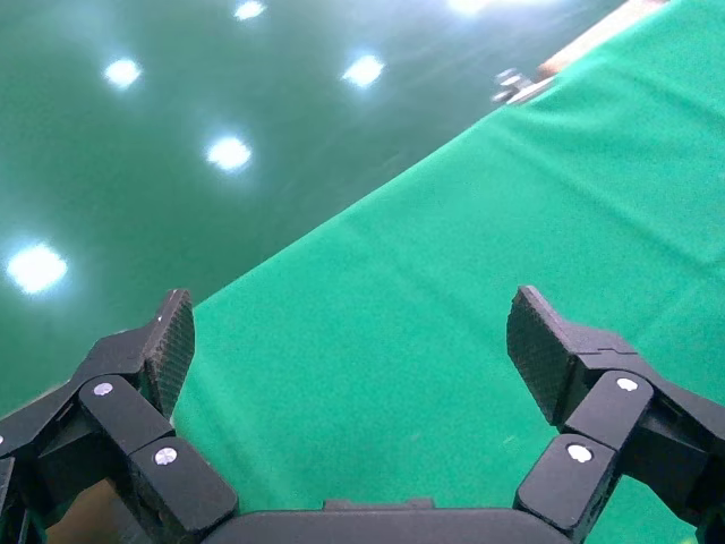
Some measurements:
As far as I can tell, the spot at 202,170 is 0.584 m from the camera.
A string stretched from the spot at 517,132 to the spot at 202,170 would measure 0.410 m.
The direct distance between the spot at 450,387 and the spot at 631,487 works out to 0.176 m.
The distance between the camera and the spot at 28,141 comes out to 0.577 m.
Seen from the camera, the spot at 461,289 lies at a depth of 0.542 m.
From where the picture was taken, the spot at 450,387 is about 0.486 m away.
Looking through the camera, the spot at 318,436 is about 0.449 m away.
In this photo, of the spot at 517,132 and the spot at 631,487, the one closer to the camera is the spot at 631,487.
